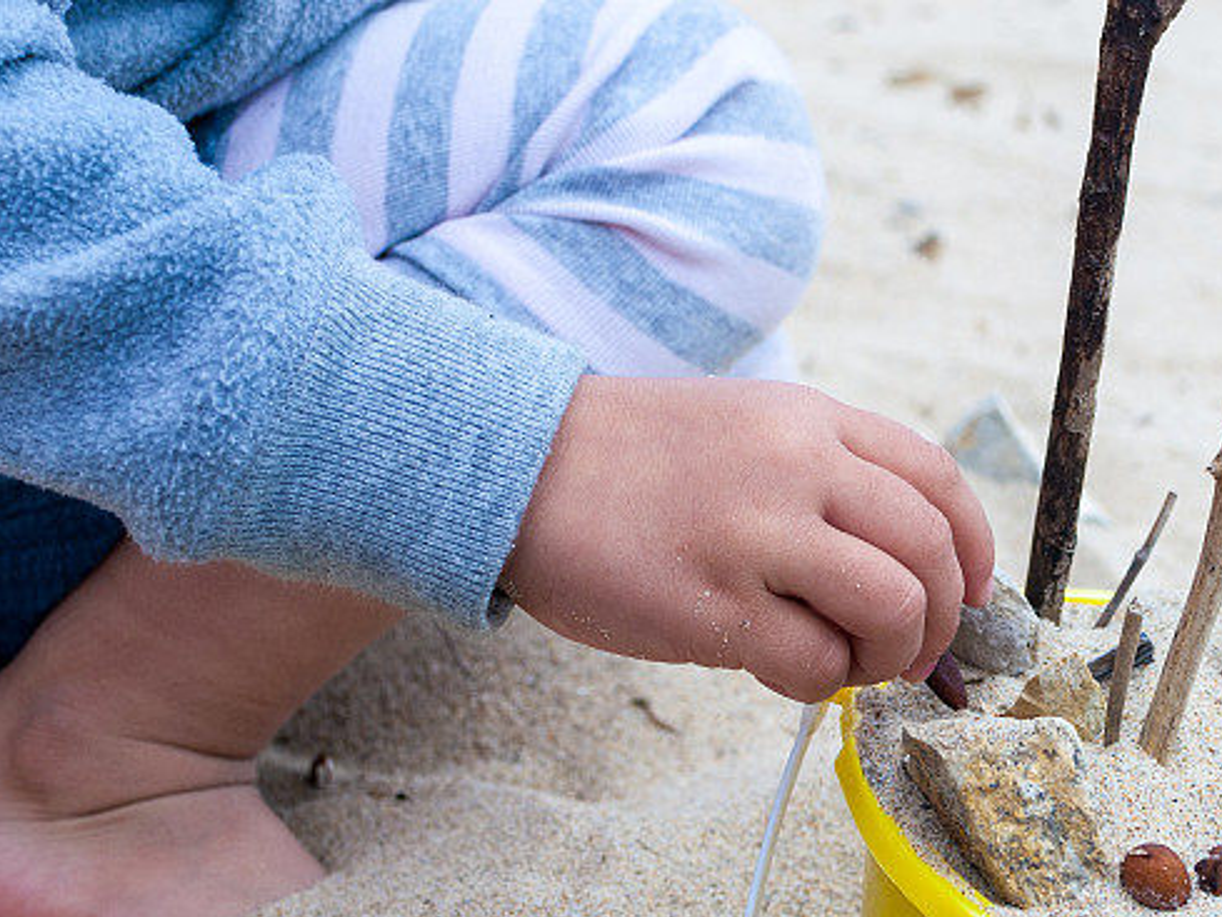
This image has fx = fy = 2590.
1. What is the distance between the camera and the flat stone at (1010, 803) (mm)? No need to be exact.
535 millimeters.
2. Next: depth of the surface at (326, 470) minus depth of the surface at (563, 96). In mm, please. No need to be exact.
-146 millimeters.
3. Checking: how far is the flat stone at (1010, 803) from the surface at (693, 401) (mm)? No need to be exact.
109 millimeters.
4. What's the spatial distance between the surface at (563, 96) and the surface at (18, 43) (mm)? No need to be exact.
157 millimeters.
